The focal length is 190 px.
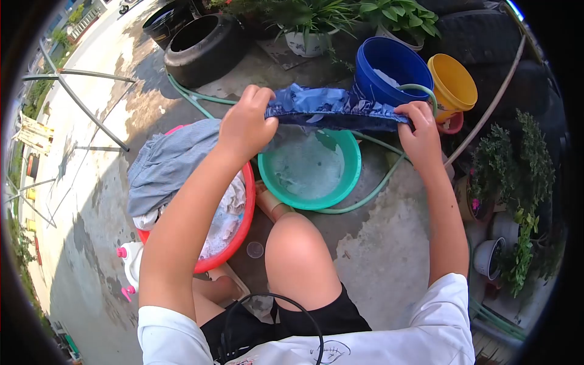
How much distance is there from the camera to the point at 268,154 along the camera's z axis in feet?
2.22

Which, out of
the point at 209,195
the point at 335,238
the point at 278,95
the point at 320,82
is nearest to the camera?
the point at 209,195

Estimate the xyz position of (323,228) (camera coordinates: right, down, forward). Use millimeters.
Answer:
(143, 198, 740)

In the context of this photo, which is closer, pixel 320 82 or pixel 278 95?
pixel 278 95

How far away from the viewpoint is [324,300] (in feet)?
0.84

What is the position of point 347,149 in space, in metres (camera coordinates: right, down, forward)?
(0.228, -0.119, 0.692)

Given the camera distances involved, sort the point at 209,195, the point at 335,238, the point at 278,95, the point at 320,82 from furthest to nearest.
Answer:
1. the point at 320,82
2. the point at 335,238
3. the point at 278,95
4. the point at 209,195

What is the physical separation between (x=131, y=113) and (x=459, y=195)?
212.2 cm

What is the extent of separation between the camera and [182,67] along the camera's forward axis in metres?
0.74

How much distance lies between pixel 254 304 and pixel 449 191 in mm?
797

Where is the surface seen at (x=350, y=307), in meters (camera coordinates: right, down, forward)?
(0.126, 0.258, 0.303)

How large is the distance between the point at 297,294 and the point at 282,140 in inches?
23.04

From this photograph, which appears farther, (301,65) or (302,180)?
(301,65)

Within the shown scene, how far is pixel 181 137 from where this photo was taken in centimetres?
62.1

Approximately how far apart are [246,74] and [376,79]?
68.9cm

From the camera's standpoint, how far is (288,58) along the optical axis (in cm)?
86.6

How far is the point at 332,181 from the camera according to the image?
0.72 meters

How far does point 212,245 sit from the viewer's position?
0.62m

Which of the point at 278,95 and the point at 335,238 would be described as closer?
the point at 278,95

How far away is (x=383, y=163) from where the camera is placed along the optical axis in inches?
30.97

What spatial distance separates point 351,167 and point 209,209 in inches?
22.46

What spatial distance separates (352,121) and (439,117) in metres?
0.69

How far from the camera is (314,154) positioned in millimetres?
734
